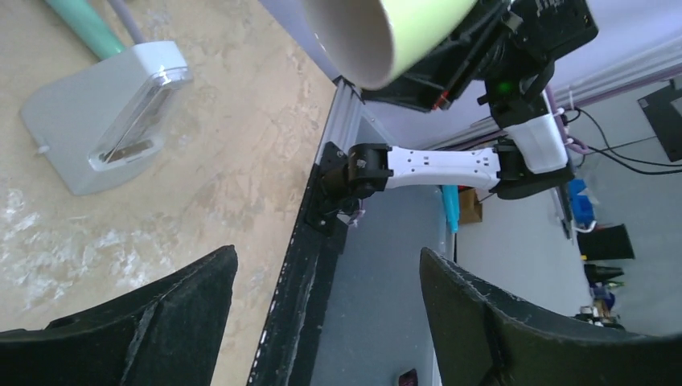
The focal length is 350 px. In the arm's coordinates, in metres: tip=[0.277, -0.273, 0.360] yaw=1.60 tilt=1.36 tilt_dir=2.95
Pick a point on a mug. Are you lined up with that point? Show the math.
Mug: at (377, 35)
Going straight down, the gripper lands at: (93, 309)
Gap right in the image ≈ 0.017 m
Gap up in the image ≈ 0.130 m
Image right, in the arm's axes = (cos(yaw), sin(yaw)) = (cos(1.60), sin(1.60)) = (-0.029, 1.000)
Image up, in the arm's axes = (-sin(yaw), cos(yaw)) = (-1.000, -0.029)
Move = gap right · image right + gap up · image up = 0.017 · (-0.029, 1.000) + 0.130 · (-1.000, -0.029) = (-0.130, 0.013) m
Goal = tip + move = (0.277, -0.273) + (-0.130, 0.013) = (0.147, -0.260) m
Length of the move = √((-0.130)² + 0.013²) = 0.131 m
Lined up (within 0.02 m)? 0.131 ≥ 0.02, so no
